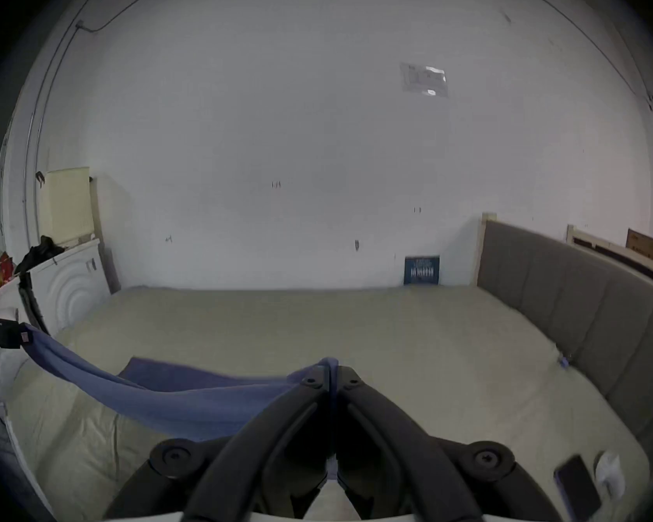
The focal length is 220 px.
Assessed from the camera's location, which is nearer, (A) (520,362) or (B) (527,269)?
(A) (520,362)

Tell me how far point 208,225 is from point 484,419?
1204 millimetres

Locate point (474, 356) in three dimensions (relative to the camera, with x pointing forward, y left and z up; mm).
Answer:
(443, -373, -239)

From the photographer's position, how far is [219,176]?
898 mm

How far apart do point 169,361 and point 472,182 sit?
1.35 m

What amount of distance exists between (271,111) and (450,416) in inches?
46.33

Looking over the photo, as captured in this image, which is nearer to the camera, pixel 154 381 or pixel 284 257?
pixel 154 381

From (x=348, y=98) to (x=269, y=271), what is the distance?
33.62 inches

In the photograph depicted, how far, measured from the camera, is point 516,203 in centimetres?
84.9

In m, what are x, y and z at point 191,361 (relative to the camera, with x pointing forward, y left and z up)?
(0.494, 0.375, -0.270)

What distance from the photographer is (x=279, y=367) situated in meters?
0.49

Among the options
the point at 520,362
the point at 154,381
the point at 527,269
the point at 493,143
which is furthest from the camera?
the point at 493,143

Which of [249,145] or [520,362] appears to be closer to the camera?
[520,362]

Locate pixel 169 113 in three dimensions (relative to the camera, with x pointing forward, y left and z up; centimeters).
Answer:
(80.2, 82.5, 77.9)

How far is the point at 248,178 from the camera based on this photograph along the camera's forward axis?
2.945 ft

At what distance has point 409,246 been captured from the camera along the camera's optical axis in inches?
37.45

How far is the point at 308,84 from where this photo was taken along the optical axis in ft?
2.52

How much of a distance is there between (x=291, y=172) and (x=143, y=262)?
1.03 m

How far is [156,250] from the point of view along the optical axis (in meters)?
1.01

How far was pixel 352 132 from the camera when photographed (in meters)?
0.83

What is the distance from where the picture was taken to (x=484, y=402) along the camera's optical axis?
0.31 metres

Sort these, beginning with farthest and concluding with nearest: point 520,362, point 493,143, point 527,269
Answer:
1. point 493,143
2. point 527,269
3. point 520,362

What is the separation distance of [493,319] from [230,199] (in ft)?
3.74
